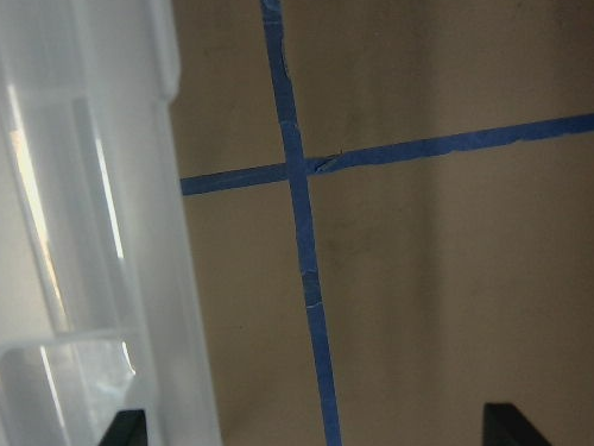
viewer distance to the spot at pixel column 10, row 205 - 296 millimetres
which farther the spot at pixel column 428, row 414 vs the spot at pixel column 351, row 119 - the spot at pixel column 428, row 414
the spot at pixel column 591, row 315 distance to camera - 346 millimetres
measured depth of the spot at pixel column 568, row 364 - 357 millimetres
